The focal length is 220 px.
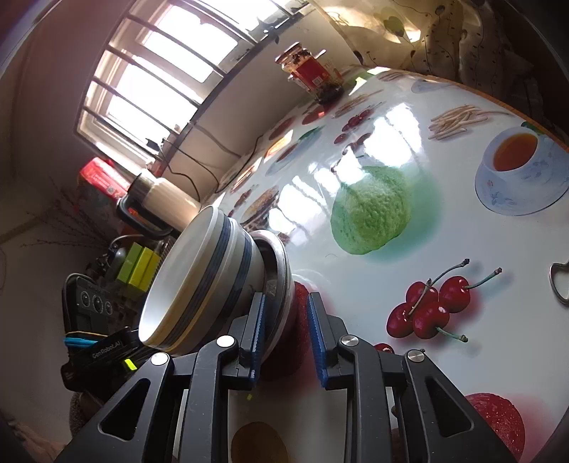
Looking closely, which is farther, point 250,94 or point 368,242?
point 250,94

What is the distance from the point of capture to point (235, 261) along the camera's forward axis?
0.385 ft

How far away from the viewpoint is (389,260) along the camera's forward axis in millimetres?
122

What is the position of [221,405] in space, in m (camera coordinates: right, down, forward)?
(-0.019, 0.048, 0.050)

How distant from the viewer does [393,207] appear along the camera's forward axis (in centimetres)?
13.7

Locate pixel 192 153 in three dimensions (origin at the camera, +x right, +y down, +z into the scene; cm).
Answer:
(-32.9, -31.9, 69.4)

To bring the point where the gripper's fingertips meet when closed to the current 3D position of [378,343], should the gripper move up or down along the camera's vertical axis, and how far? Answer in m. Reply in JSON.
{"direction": "down", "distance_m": 0.017}

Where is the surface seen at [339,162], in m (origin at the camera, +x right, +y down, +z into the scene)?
(0.059, -0.084, 0.217)

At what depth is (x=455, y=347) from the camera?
0.068 metres

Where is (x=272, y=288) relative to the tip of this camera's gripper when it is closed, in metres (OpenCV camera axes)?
(-0.008, -0.007, 0.006)

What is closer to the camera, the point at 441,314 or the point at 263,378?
the point at 441,314

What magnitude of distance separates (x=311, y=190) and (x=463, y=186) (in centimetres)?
15.6

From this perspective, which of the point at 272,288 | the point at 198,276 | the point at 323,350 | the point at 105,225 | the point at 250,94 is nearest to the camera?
the point at 323,350

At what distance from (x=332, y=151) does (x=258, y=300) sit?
0.204 m

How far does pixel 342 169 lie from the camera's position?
0.680 ft

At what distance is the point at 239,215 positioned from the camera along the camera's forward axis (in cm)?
36.0

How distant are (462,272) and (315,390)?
10.5cm

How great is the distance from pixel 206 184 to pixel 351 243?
0.736m

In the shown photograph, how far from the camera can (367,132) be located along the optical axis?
20.6 cm

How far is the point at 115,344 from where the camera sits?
0.123m

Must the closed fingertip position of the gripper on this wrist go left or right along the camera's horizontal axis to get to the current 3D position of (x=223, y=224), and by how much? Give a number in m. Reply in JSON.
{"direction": "left", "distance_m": 0.036}

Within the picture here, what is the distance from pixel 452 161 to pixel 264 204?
0.242 m

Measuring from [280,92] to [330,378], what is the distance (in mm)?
683

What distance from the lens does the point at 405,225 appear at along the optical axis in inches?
4.88

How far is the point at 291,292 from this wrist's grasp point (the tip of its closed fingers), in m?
0.007

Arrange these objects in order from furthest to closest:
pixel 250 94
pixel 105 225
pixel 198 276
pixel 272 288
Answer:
1. pixel 105 225
2. pixel 250 94
3. pixel 272 288
4. pixel 198 276
